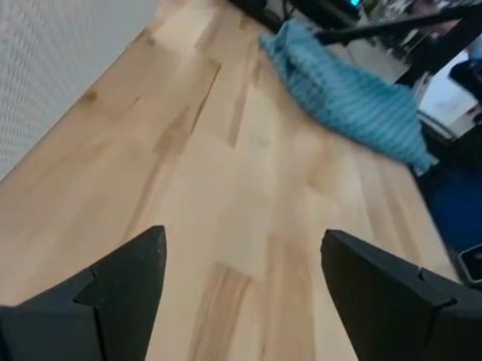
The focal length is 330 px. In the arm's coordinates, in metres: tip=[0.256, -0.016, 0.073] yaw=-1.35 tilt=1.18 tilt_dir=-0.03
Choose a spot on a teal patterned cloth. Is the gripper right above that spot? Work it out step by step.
Teal patterned cloth: at (365, 106)
Where the gripper would land: (153, 321)
Offset right in the picture ≈ 0.252 m
Offset up in the picture ≈ 0.325 m
Picture right, in the arm's axes = (cos(yaw), sin(yaw)) = (cos(-1.35), sin(-1.35)) = (0.219, -0.976)
Picture up, in the arm's axes = (-sin(yaw), cos(yaw)) = (0.976, 0.219)
Move = offset right × picture right + offset up × picture up = 0.252 × (0.219, -0.976) + 0.325 × (0.976, 0.219) = (0.372, -0.175) m
Target = tip + move = (0.256, -0.016) + (0.372, -0.175) = (0.628, -0.191) m
Length of the move = √(0.372² + (-0.175)²) = 0.411 m
Lined up (within 0.02 m)? 0.411 ≥ 0.02, so no
